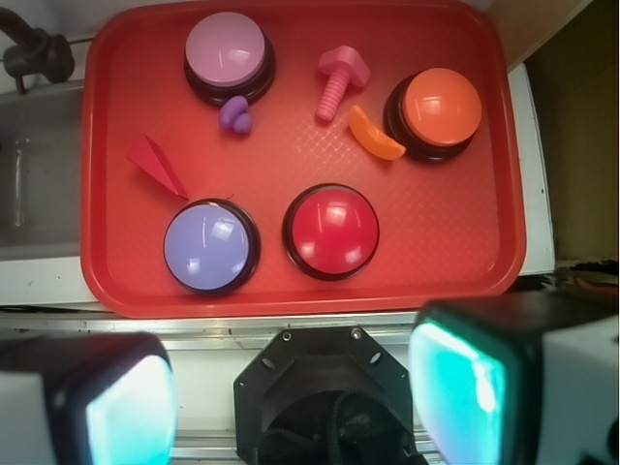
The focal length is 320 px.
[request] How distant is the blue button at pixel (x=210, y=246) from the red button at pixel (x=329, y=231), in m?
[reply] 0.100 meters
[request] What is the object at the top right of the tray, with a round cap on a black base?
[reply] An orange push button
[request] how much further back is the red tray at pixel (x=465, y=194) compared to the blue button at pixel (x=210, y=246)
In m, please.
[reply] 0.040 meters
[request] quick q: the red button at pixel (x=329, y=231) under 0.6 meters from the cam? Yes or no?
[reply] Yes
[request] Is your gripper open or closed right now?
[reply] Your gripper is open.
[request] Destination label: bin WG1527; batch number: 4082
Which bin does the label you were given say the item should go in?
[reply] Bin WG1527
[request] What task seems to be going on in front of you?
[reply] Sorting or matching toys to buttons by colour
